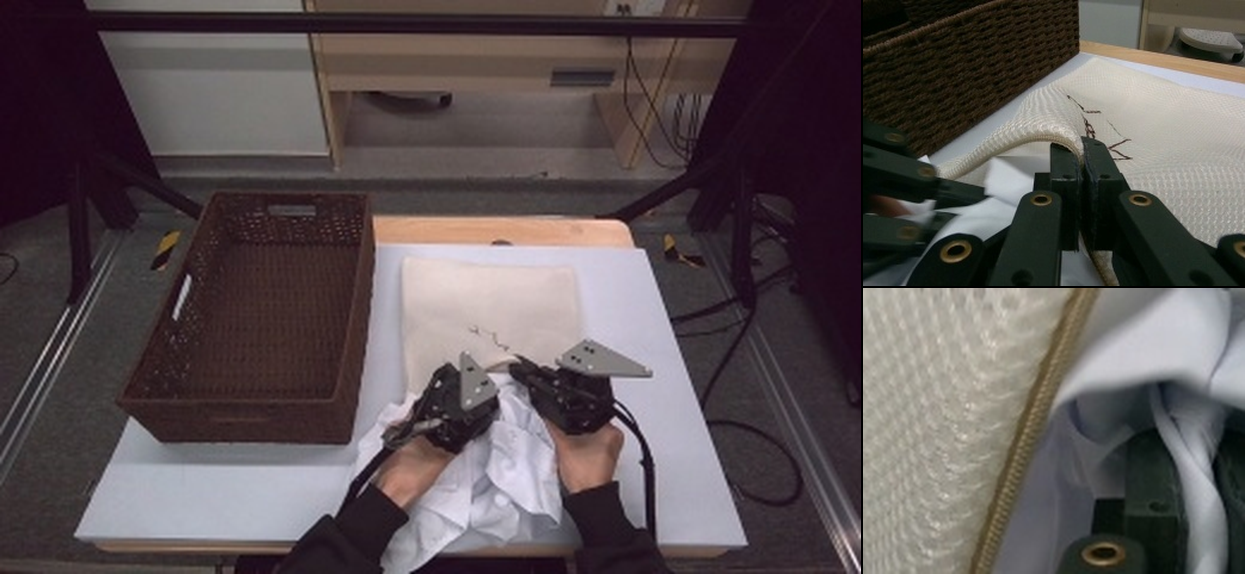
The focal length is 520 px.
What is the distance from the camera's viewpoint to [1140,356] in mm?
85

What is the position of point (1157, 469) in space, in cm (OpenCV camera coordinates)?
(1.8, 0.7, 8.6)

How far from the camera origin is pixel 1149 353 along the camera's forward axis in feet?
0.279

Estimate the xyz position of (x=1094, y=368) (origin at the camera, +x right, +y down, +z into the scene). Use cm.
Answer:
(0.7, -1.0, 8.7)

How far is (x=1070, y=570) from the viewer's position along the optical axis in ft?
0.219

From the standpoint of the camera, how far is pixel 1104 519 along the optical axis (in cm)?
8.7

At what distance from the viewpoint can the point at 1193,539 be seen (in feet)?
0.261

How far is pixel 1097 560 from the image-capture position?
0.223 feet

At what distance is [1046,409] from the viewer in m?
0.089

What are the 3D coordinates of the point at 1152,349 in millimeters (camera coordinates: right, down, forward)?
(17, -14, 85)

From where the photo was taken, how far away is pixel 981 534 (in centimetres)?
9.4

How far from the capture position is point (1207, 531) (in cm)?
7.9
